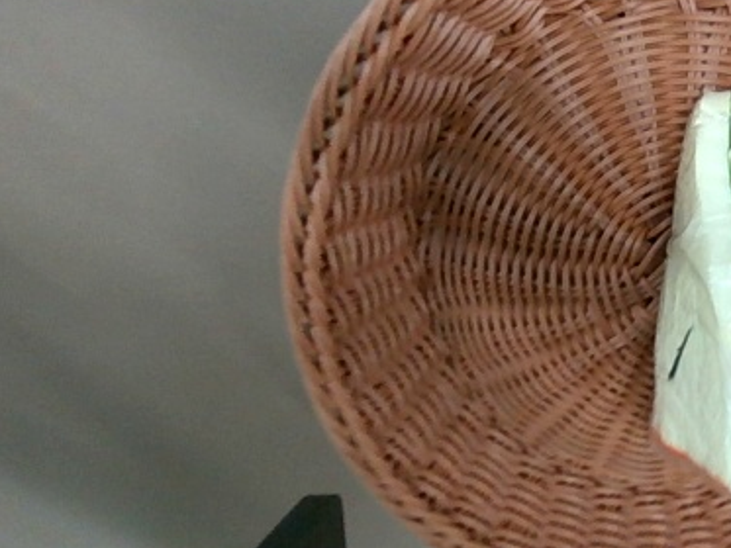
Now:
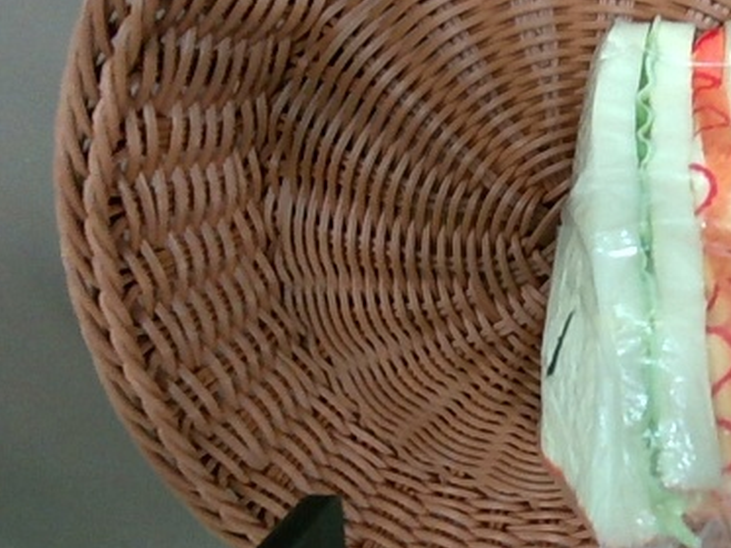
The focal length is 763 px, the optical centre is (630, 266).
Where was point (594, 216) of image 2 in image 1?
[706, 253]
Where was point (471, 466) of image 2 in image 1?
[589, 458]
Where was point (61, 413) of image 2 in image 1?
[251, 428]
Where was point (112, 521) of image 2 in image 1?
hidden
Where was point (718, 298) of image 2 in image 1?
out of view
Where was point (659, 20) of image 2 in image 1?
out of view
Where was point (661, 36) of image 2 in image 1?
out of view
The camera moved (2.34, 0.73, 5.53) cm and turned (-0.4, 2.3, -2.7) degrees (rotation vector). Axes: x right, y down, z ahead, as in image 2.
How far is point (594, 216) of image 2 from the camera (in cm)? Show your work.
In image 1: (706, 253)
Lens distortion: small
With the camera's turn undone = (706, 253) rotated by (0.4, -2.3, 2.7) degrees = (676, 251)
Shift in x = 676 - 594 = 82 px
Pixels from centre = 676 - 630 = 46 px
Depth = (focal length · move right - pixels from centre · move ahead) / shift = (763 · 2.34 - 46 · 5.53) / 82 = (1785.42 - 254.38) / 82 = 1531.04 / 82 = 18.7 cm
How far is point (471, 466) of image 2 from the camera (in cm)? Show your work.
In image 1: (589, 458)
Lens distortion: small
With the camera's turn undone = (589, 458) rotated by (0.4, -2.3, 2.7) degrees = (549, 450)
Shift in x = 549 - 471 = 78 px
Pixels from centre = 549 - 630 = -81 px
Depth = (focal length · move right - pixels from centre · move ahead) / shift = (763 · 2.34 - (-81) · 5.53) / 78 = (1785.42 - (-447.93)) / 78 = 2233.35 / 78 = 28.6 cm
